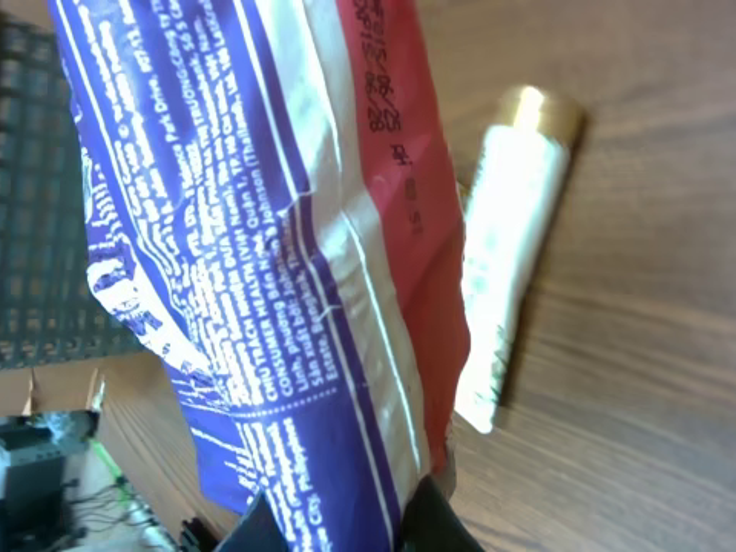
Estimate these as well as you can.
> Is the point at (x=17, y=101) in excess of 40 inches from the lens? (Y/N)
N
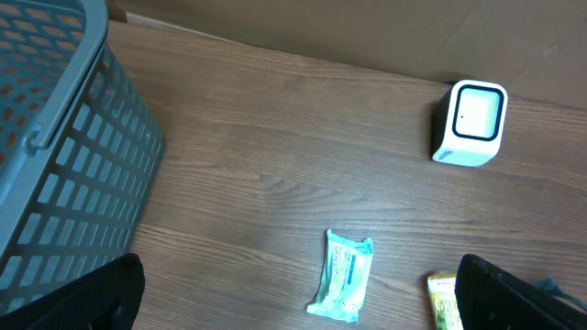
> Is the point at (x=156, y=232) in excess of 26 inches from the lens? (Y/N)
N
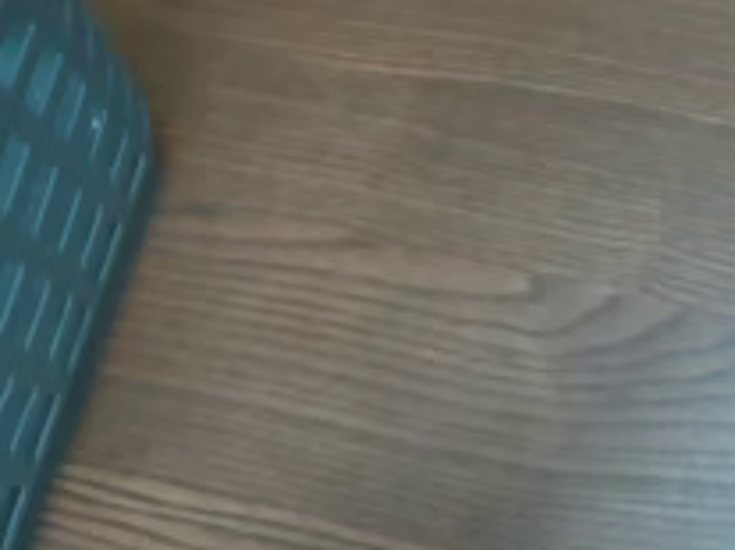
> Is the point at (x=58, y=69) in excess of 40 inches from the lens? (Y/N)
N
